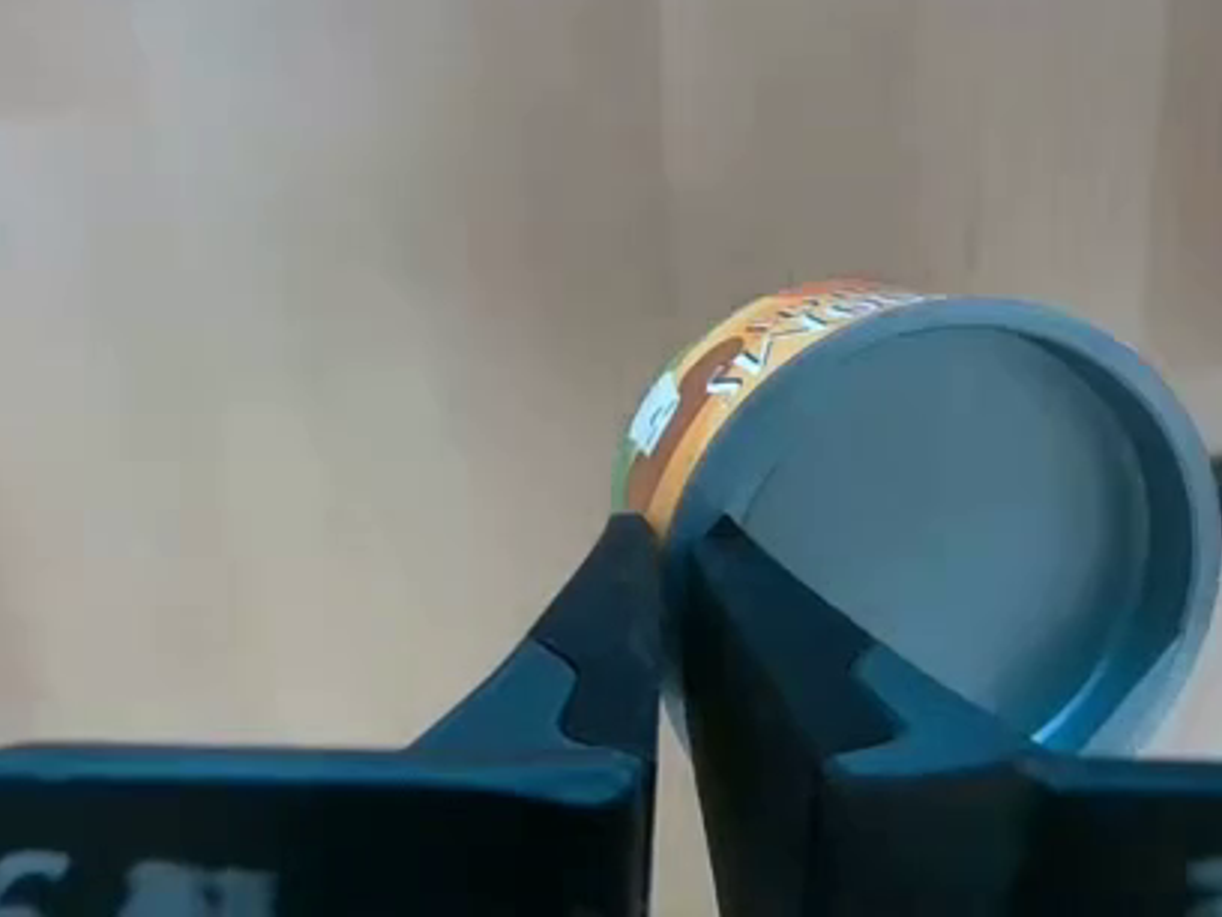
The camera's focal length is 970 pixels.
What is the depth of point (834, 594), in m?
0.12
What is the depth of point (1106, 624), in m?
0.12
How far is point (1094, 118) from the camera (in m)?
0.18
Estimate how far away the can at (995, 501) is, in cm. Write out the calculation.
Actual span ≈ 7.4 cm
Edge pixels: (678, 359), (1211, 598)
Span in the image = √((1211 − 678)² + (598 − 359)²) = 584 px
Distance = focal length × actual span ÷ span in the image = 970 × 7.4 ÷ 584 = 12.3 cm
